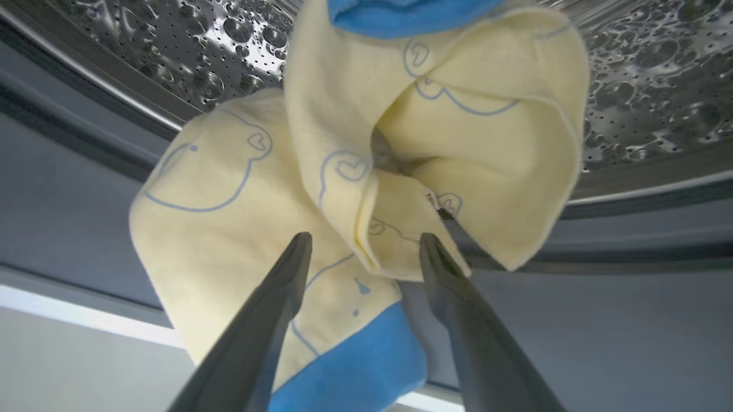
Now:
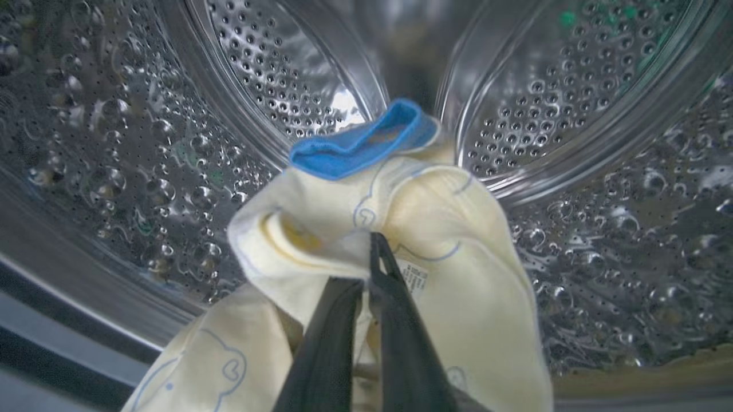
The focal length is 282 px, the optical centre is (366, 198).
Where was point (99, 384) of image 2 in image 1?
[119, 152]
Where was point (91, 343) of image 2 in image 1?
[102, 112]
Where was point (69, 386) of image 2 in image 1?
[87, 150]
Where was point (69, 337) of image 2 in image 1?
[75, 102]
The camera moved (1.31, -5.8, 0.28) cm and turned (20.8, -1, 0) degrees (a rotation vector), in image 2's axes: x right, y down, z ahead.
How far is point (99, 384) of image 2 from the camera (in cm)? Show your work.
Same point in image 1: (119, 152)
Lens distortion: too large to triangulate
Depth ≈ 11.5 cm
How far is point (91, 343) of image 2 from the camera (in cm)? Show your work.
Same point in image 1: (102, 112)
Lens distortion: too large to triangulate
Depth ≈ 11.8 cm
